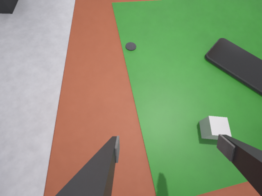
Input: Distance of the coin at [131, 46] from the lens in centimetres? Reply in plain English.
Output: Close to 27.8 cm.
Input: Of the phone at [237, 63] and the cube at [214, 127], which one is farther from the camera? Reply in plain English.
Output: The phone is deeper.
Input: Could you estimate how far point [30, 184] is from the camera in centimetres? Reply in plain English.
Output: Estimated at 74.7 cm.
Input: how much further back is point [55, 98] compared to point [206, 65]
Answer in centimetres. Reply in plain English.
Output: About 68.9 cm.
